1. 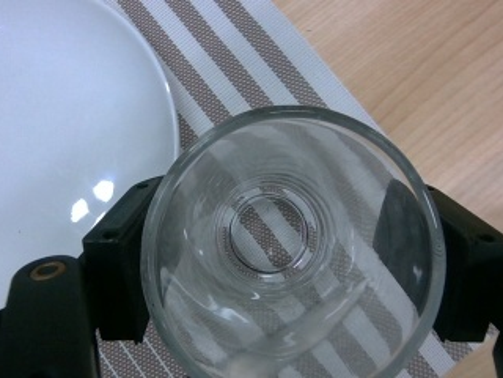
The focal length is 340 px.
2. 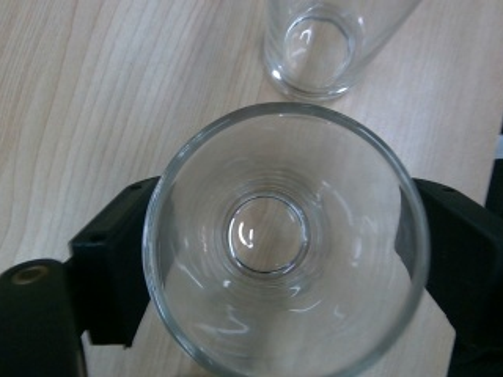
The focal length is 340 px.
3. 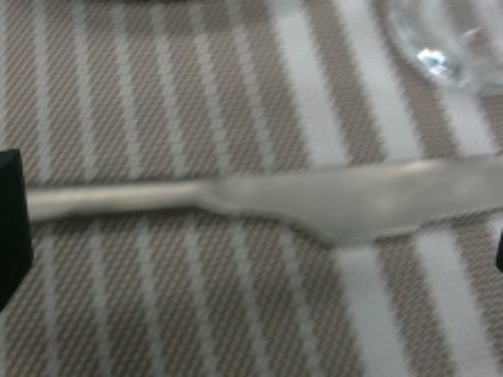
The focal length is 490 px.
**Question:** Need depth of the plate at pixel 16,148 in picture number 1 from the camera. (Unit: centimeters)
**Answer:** 20.0cm.

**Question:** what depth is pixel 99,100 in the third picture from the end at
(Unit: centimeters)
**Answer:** 19.7cm.

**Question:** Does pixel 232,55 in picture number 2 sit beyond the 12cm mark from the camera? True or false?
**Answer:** True.

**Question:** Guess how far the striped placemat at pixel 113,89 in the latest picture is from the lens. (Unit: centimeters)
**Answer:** 14.5cm.

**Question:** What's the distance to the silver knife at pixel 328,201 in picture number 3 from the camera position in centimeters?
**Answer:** 13.4cm.

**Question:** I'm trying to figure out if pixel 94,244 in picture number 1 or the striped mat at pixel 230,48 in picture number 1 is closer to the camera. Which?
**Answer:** Pixel 94,244 in picture number 1.

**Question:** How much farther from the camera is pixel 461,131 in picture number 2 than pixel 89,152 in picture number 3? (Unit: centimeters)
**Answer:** 5.0cm.

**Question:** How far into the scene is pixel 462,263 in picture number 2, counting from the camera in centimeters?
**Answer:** 7.6cm.

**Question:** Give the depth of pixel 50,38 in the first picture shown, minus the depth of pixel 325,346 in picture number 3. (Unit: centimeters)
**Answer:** 7.2cm.

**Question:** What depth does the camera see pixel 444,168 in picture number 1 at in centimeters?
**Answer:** 18.6cm.

